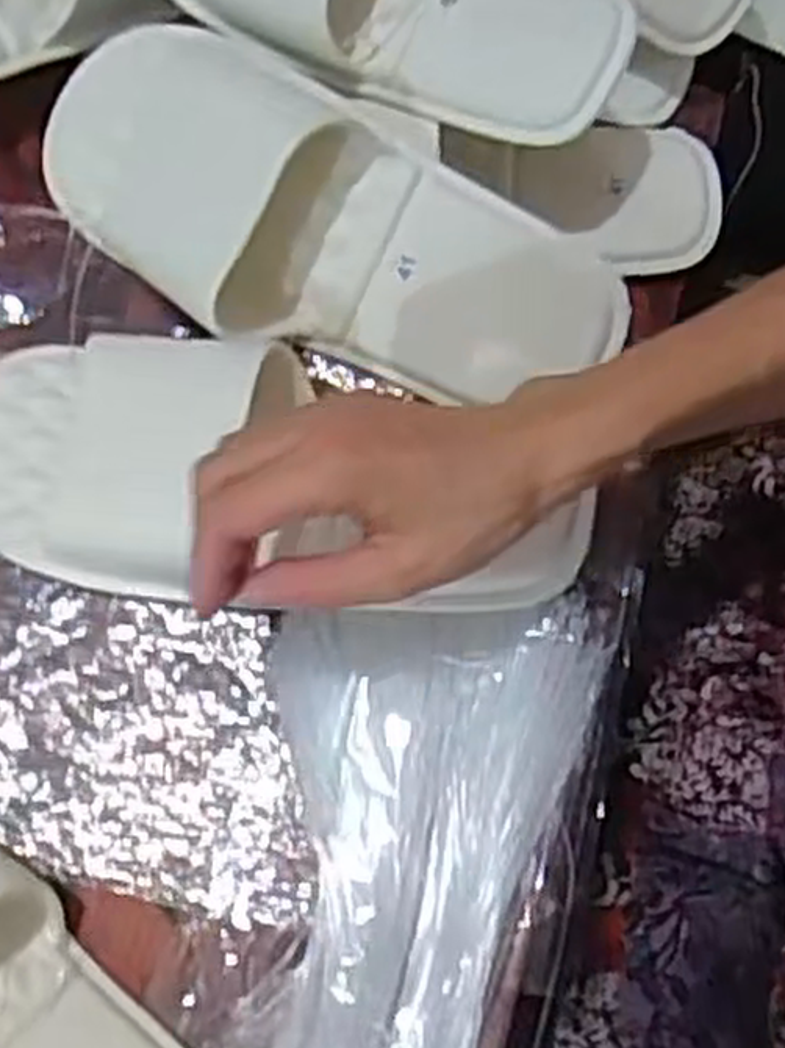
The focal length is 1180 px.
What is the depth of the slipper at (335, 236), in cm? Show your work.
Opposite edges: (79, 62), (587, 367)
Actual size across the line of sight ≈ 25.7 cm
Size in the image = √((587 − 79)² + (367 − 62)²) = 593 px
Depth = focal length × actual size / size in the image = 1180 × 25.7 / 593 = 51.1 cm
